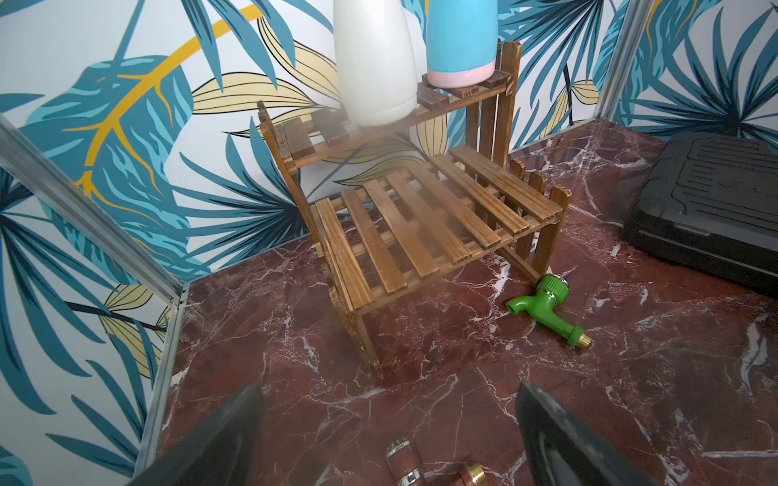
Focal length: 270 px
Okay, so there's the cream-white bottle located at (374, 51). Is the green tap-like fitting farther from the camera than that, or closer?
farther

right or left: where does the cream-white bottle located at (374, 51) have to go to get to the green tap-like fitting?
right

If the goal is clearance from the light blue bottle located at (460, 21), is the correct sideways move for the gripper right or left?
left

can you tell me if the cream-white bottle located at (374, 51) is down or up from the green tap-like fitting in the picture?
up

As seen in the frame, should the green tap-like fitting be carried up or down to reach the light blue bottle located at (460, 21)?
up

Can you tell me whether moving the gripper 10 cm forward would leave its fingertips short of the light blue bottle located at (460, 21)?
Yes

